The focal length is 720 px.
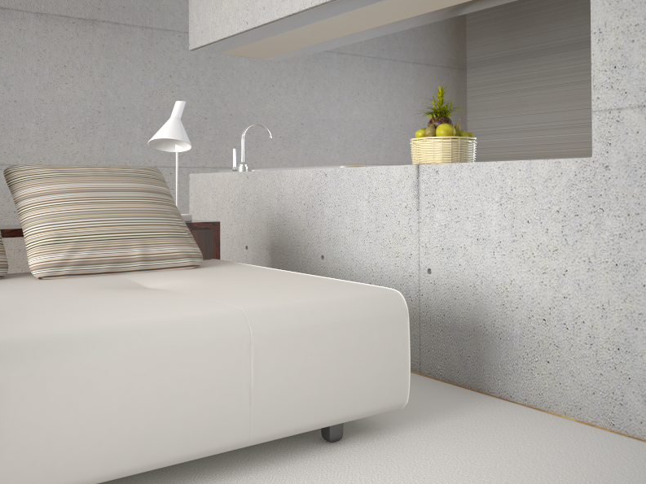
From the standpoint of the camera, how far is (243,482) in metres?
2.28

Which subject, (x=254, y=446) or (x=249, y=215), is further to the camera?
(x=249, y=215)

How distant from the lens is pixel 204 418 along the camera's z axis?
2.20m

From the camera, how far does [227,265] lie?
141 inches

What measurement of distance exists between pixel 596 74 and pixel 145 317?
185 centimetres

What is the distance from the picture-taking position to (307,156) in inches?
284

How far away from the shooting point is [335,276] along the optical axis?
13.3ft

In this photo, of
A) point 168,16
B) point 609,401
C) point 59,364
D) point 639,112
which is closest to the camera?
point 59,364

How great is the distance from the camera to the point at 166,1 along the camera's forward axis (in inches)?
245

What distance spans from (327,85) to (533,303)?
4.78 metres

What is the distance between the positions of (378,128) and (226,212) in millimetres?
3172

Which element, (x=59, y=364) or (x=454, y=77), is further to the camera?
(x=454, y=77)

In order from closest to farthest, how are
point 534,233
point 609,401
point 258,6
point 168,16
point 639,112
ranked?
point 639,112, point 609,401, point 534,233, point 258,6, point 168,16

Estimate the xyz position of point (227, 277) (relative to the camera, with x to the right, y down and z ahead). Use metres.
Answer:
(-0.41, 0.15, 3.09)

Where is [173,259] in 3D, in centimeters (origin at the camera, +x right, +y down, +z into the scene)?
(-69, 8, 336)

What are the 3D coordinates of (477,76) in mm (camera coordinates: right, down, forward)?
(1832, -1964, 8401)

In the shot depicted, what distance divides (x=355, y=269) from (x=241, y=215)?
125 centimetres

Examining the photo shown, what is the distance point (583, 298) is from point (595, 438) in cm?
50

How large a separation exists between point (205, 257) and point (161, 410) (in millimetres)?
1987

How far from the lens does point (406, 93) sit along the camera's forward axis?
7969mm

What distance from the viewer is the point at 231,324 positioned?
2255mm

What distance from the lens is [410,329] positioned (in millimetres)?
3592

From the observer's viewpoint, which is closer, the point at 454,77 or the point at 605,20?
the point at 605,20
